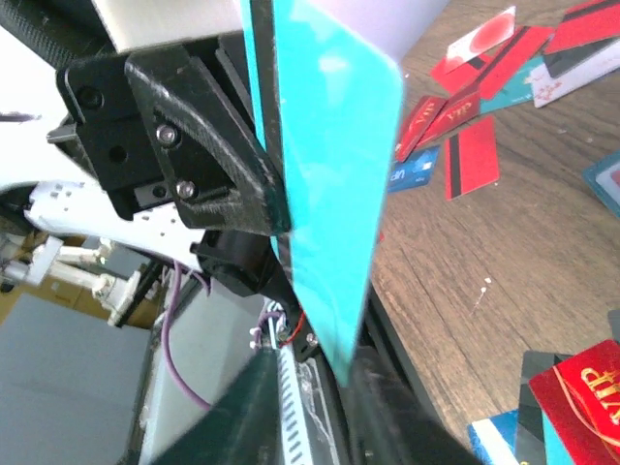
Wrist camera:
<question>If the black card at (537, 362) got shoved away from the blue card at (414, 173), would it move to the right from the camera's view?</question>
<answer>Yes</answer>
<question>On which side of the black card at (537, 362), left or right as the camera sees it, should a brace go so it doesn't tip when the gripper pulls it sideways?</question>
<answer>Left</answer>
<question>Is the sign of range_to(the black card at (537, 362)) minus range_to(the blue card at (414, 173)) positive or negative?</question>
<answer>Negative</answer>
